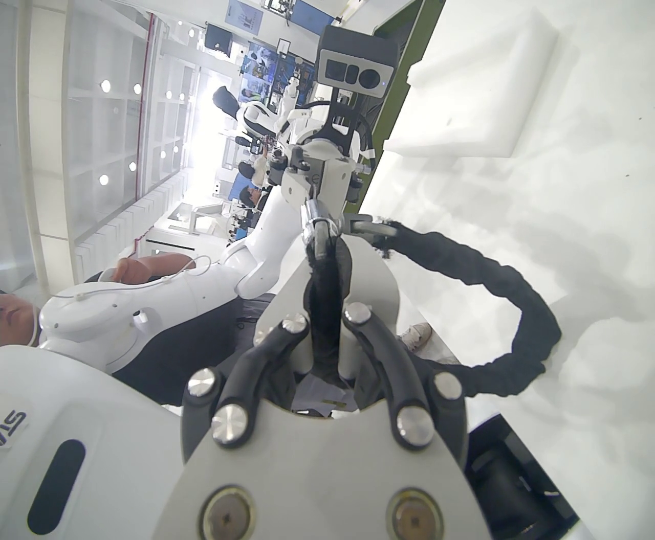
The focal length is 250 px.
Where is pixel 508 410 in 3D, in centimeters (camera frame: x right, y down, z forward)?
(19.3, 15.8, 24.7)

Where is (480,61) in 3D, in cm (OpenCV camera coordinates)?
(21.8, -28.2, 32.4)

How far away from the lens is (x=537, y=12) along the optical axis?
0.236 meters

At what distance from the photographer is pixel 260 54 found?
4.270 m

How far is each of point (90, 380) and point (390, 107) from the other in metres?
0.794

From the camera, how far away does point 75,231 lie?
172.65 inches

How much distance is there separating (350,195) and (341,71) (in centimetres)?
10.2

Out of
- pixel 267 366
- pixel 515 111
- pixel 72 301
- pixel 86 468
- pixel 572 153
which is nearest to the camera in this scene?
pixel 267 366

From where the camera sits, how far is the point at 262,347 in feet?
0.251

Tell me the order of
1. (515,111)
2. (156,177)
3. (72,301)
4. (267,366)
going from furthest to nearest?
(156,177) > (72,301) > (515,111) > (267,366)

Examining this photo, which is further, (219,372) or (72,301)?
(72,301)

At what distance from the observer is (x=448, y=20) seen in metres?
0.444

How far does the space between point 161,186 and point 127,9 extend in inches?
138.96

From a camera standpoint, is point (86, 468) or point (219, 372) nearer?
point (219, 372)

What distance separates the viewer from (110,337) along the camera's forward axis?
0.349 metres

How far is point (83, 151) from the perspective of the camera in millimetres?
4092

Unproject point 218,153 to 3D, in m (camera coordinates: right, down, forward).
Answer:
(-2.724, -2.713, 6.100)

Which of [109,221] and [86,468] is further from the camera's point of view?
[109,221]

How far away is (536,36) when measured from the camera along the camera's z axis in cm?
24.5

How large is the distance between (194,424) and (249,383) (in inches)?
0.67

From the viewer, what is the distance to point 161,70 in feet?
17.033

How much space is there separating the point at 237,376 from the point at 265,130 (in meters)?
2.395

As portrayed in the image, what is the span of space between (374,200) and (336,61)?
0.408 meters
